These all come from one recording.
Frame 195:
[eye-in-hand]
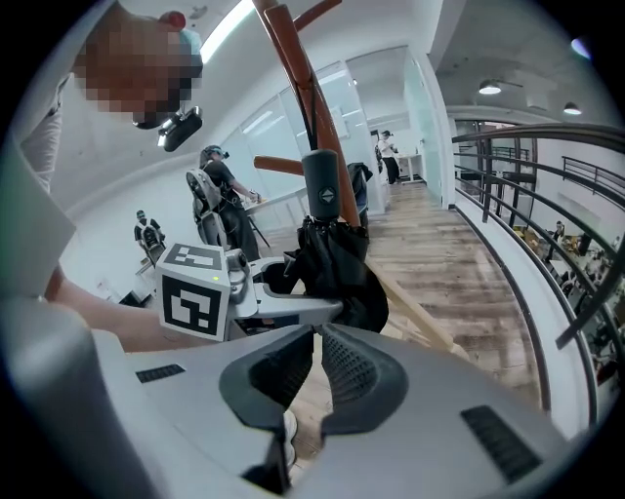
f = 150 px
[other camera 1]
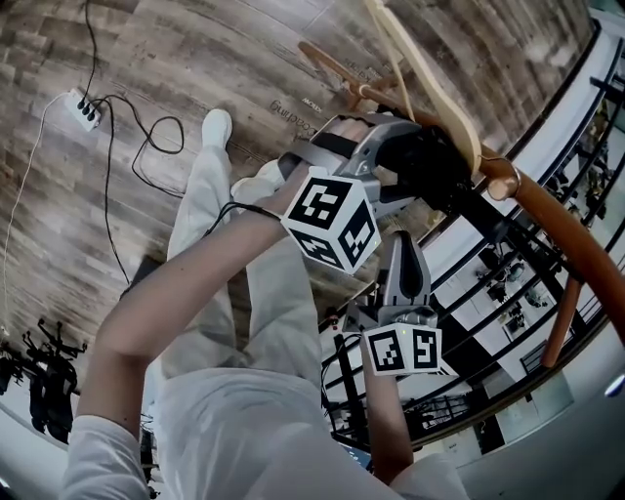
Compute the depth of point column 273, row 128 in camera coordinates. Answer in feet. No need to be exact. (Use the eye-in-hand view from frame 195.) Around 7 ft.
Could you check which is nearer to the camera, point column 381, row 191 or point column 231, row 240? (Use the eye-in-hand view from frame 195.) Point column 231, row 240.
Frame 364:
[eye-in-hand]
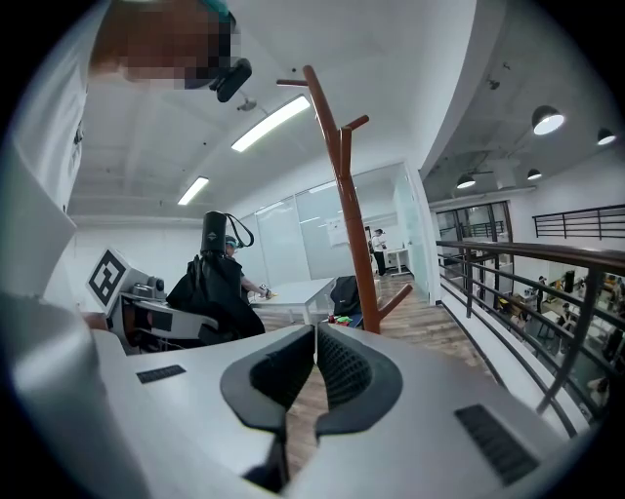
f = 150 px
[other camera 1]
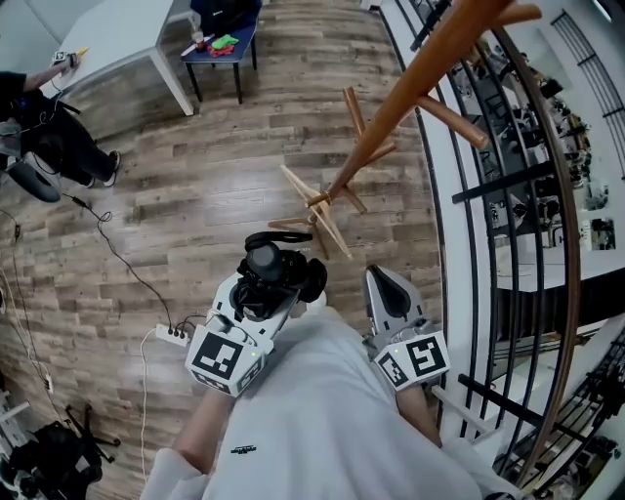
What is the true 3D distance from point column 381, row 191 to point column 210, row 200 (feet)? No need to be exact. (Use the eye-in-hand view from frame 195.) Around 7 ft.
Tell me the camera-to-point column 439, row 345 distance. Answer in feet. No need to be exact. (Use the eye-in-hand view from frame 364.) Around 4 ft.
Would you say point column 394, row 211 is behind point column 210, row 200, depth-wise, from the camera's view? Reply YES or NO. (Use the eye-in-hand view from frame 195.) YES.
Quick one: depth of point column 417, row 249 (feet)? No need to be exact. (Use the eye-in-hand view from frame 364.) Around 8 ft.
